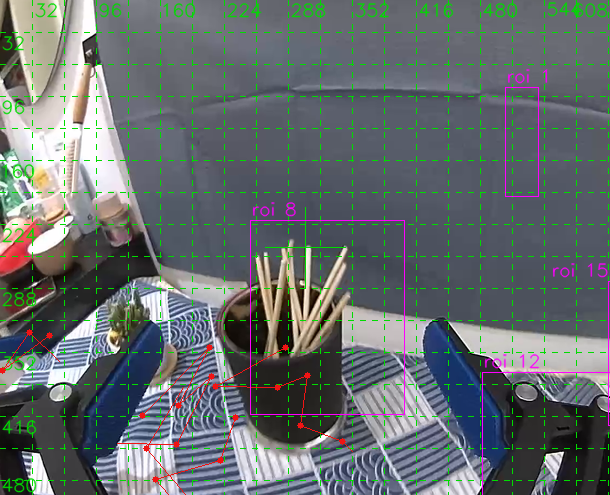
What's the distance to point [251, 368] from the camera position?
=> About 243 millimetres.
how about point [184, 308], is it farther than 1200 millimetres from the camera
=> Nope.
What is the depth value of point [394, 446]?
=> About 304 millimetres.
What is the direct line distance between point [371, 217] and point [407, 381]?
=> About 210 millimetres.
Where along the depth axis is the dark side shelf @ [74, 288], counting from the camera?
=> About 501 millimetres.
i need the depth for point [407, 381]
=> About 374 millimetres.
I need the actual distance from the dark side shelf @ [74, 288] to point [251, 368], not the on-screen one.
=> About 459 millimetres.
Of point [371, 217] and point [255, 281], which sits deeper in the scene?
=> Point [255, 281].
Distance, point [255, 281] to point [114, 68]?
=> About 457 millimetres.
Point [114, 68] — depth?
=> About 445 millimetres.
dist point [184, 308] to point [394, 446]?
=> About 384 millimetres.
